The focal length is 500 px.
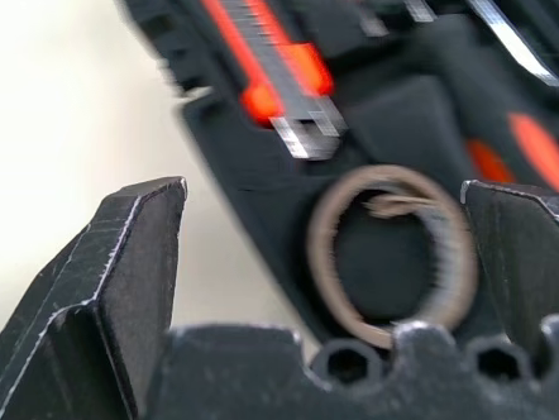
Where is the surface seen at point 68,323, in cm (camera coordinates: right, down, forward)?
(-2.4, 1.3, 5.9)

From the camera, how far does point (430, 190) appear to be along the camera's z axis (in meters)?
0.162

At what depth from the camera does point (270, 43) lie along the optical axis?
18.2 cm

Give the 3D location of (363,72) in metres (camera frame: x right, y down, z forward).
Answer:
(0.032, -0.052, 0.188)

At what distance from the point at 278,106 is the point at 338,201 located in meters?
0.040

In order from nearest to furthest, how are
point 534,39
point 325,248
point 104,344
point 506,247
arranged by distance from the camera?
point 104,344
point 506,247
point 325,248
point 534,39

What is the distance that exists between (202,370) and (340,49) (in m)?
0.157

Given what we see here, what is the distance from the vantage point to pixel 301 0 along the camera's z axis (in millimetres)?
190

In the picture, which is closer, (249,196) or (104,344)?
(104,344)

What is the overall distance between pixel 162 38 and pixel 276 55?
0.042m

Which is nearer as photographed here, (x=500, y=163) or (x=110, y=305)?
(x=110, y=305)

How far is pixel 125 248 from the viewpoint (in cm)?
6.9

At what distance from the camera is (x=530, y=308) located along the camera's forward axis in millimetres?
81

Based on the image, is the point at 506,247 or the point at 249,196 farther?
the point at 249,196

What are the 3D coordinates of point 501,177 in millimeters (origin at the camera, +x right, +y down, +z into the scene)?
(76, -11, 169)

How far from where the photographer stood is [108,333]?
6.2cm

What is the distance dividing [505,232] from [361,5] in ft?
0.422

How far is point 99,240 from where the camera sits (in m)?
0.068

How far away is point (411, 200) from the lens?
16.3 centimetres

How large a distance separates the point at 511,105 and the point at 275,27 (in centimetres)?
9.0

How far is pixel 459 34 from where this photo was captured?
0.182 m

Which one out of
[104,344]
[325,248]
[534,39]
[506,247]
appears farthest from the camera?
[534,39]

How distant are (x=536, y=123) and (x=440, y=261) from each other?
0.062m
